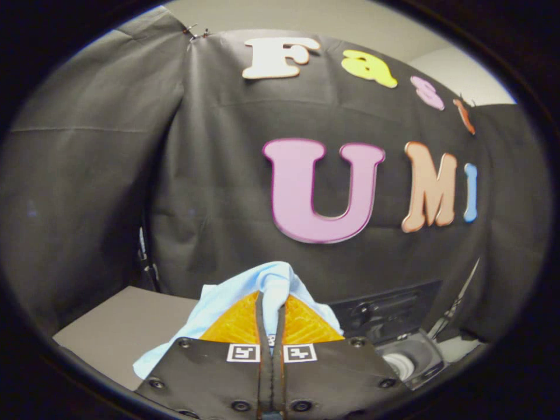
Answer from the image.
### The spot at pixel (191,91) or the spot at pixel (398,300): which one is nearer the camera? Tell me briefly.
Looks like the spot at pixel (398,300).

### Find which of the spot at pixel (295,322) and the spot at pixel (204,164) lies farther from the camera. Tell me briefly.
The spot at pixel (204,164) is further away.

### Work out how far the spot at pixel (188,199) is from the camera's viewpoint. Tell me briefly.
It's 48.5 cm away.

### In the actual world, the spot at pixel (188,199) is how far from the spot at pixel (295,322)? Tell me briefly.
Roughly 48.6 cm in a straight line.

